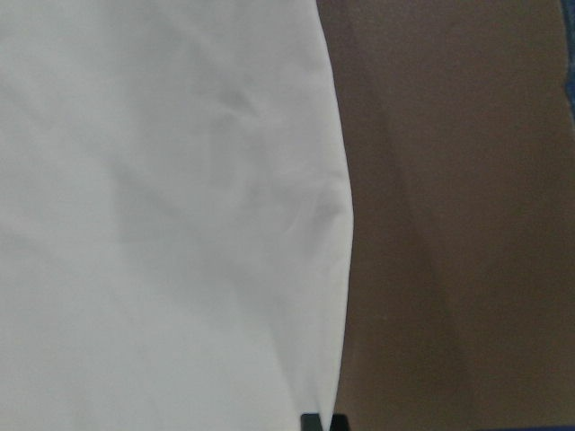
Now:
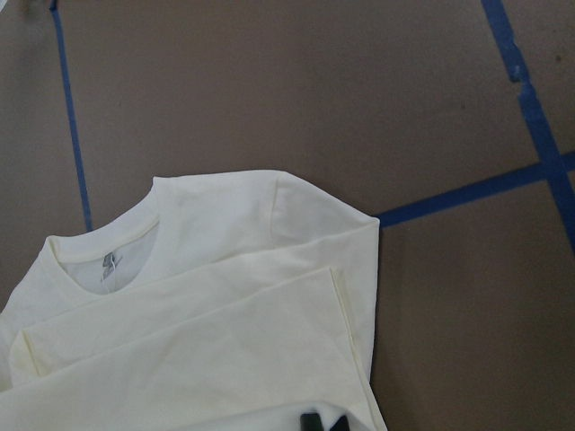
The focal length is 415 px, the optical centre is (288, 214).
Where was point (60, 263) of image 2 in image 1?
out of view
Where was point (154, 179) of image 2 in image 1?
out of view
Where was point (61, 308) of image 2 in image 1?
out of view
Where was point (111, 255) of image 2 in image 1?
out of view
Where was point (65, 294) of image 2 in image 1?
out of view
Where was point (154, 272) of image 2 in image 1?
out of view
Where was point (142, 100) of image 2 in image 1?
out of view
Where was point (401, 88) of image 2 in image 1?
out of view
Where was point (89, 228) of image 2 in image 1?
out of view
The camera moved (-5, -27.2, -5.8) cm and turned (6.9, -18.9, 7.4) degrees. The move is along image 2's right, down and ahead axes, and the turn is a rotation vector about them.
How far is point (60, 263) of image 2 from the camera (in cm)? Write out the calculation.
Same point in image 1: out of view, so can't triangulate
Depth by eye: about 43.8 cm
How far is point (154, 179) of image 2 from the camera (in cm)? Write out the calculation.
Same point in image 1: out of view, so can't triangulate
Depth by eye: about 38.0 cm
